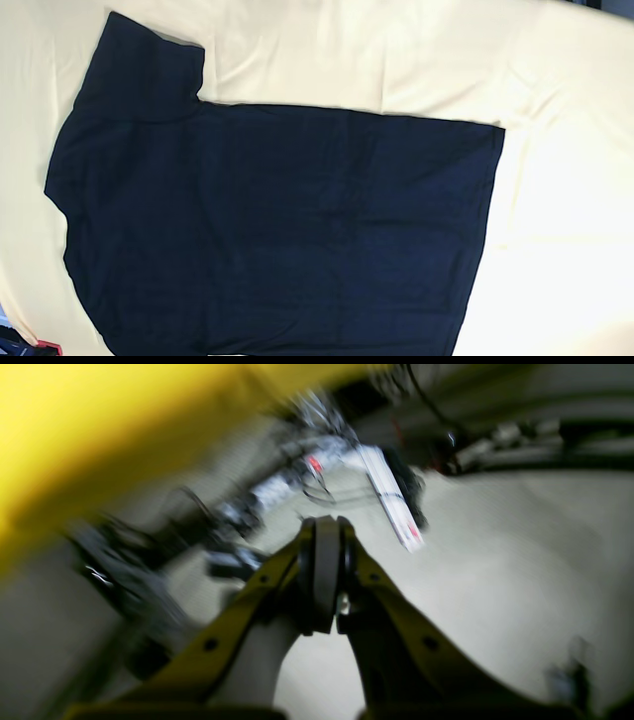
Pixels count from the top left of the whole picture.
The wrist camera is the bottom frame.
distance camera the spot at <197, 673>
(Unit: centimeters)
5.6
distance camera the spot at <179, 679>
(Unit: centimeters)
5.4
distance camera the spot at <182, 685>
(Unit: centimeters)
5.3
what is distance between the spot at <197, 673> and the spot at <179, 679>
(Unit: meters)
0.004
